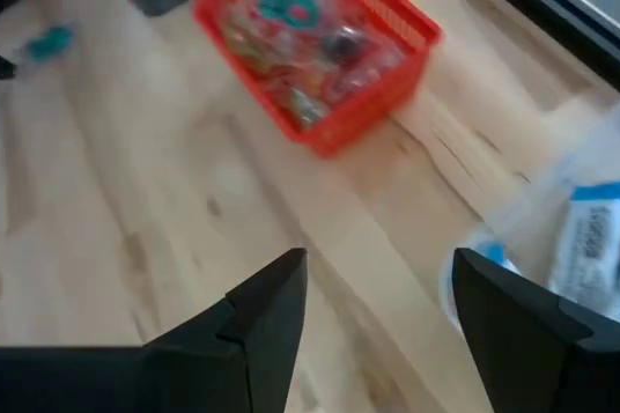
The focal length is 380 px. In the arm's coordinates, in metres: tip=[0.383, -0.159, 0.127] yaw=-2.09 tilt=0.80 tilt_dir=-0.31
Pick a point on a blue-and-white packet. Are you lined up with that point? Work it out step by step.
Blue-and-white packet: pixel (592, 231)
Spot straight below the gripper: (417, 323)
Offset right in the image ≈ 0.098 m
Offset up in the image ≈ 0.041 m
Image right, in the arm's axes = (cos(yaw), sin(yaw)) = (cos(-2.09), sin(-2.09)) = (-0.496, -0.868)
Image up, in the arm's axes = (-sin(yaw), cos(yaw)) = (0.868, -0.496)
Move = offset right × image right + offset up × image up = 0.098 × (-0.496, -0.868) + 0.041 × (0.868, -0.496) = (-0.013, -0.105) m
New position = tip + move = (0.383, -0.159) + (-0.013, -0.105) = (0.370, -0.264) m
Length of the move = √((-0.013)² + (-0.105)²) = 0.106 m
Lined up (within 0.02 m)? 0.106 ≥ 0.02, so no
